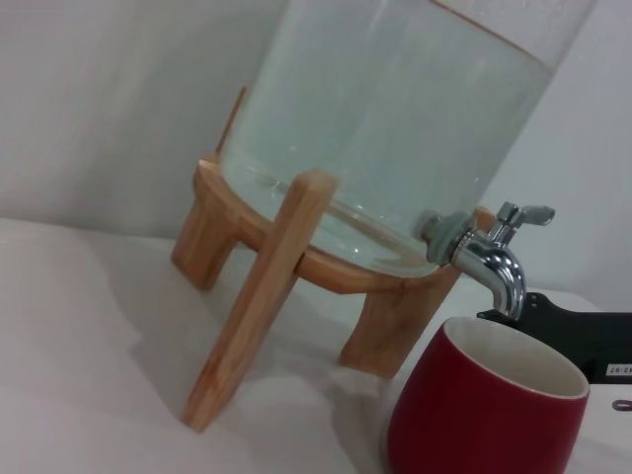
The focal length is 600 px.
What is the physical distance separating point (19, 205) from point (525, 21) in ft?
1.028

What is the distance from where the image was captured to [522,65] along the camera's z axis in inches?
10.79

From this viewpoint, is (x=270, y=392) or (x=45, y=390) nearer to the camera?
(x=45, y=390)

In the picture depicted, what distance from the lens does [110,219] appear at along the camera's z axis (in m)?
0.426

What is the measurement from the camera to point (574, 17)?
0.900 ft

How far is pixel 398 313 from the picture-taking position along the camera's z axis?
0.375 metres

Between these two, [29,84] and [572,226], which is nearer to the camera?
[29,84]

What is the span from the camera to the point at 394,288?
1.028 feet

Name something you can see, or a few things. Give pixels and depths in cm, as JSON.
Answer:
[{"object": "faucet", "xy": [489, 259], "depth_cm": 29.3}, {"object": "cup", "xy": [474, 416], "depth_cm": 26.5}]

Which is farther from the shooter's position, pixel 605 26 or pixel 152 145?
pixel 605 26

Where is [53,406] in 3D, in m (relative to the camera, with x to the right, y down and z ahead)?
(-0.109, 0.071, 0.259)

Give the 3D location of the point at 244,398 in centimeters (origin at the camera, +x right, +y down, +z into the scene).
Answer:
(-3.5, 8.5, 32.3)

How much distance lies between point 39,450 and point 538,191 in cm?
57.9

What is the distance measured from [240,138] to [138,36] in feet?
0.365

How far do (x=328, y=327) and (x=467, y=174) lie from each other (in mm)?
183

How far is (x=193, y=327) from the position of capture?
1.186 feet

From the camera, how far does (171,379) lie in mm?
309

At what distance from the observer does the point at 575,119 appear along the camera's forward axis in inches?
24.91
